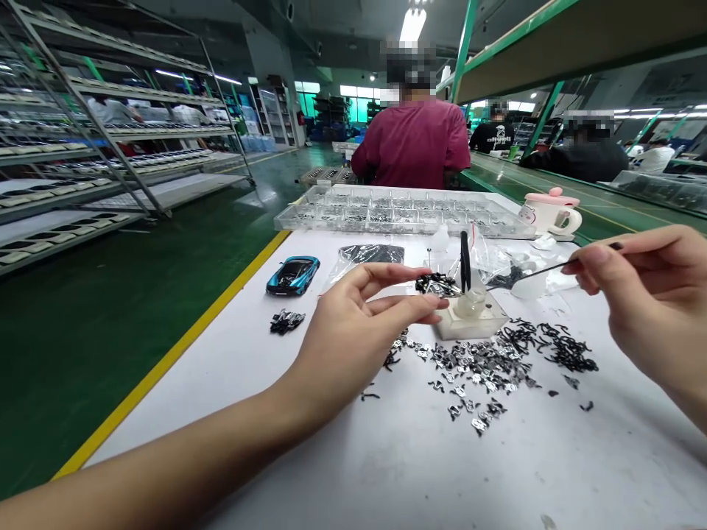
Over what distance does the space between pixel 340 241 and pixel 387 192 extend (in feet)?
1.13

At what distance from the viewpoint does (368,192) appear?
67.2 centimetres

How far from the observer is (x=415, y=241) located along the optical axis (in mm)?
445

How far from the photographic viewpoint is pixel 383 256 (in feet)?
1.20

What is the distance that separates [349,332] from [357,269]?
61 mm

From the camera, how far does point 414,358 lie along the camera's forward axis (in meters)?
0.22

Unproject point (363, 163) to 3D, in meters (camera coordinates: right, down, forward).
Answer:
(0.056, -0.663, 1.171)

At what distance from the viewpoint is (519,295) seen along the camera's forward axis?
288 millimetres

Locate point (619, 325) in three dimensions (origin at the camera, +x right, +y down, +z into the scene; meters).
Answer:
(0.150, 0.046, 0.106)

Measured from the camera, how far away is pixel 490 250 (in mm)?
330

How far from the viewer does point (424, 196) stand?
642 millimetres

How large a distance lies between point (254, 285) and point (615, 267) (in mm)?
353

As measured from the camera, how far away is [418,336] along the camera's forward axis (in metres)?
0.24

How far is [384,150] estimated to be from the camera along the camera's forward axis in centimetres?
103.4

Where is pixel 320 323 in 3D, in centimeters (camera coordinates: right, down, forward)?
(-1.8, 4.7, 14.6)
